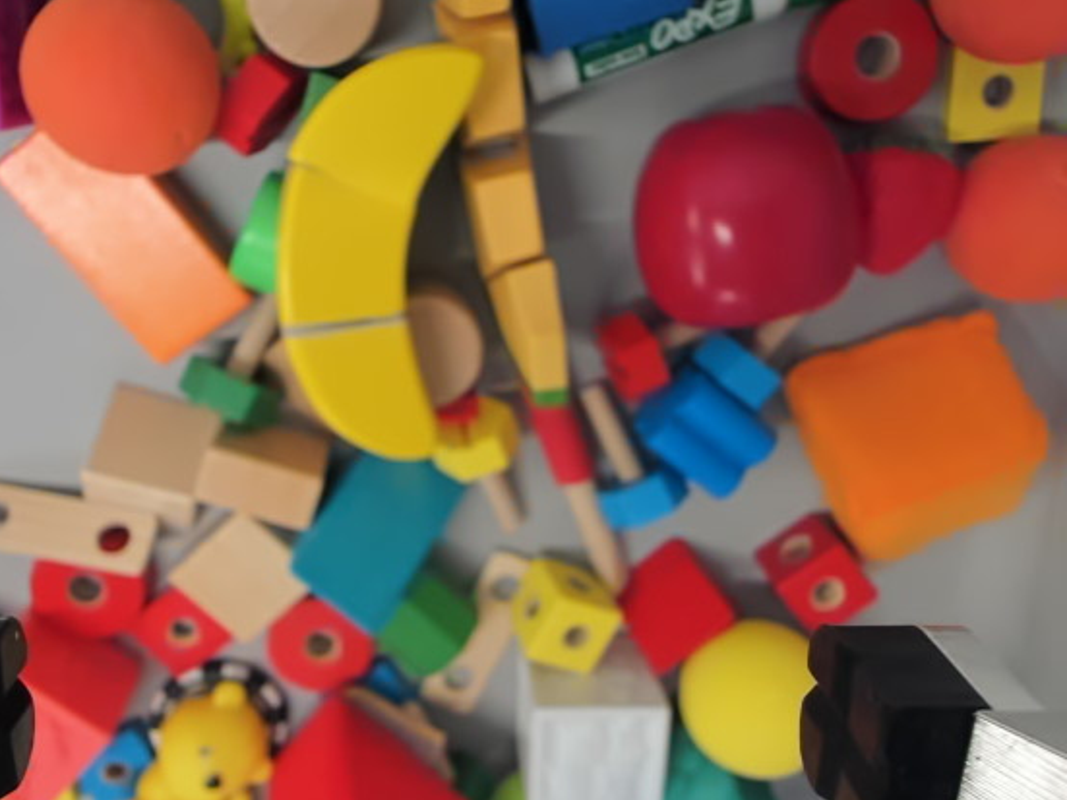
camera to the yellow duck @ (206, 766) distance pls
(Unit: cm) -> 41.1 cm
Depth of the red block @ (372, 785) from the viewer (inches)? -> 15.7 in
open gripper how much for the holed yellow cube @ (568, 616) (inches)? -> 1.7 in
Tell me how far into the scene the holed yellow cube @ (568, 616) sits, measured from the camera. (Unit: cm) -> 40.0 cm
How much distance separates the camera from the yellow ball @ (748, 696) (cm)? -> 38.9 cm
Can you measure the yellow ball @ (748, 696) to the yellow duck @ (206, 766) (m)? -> 0.224 m
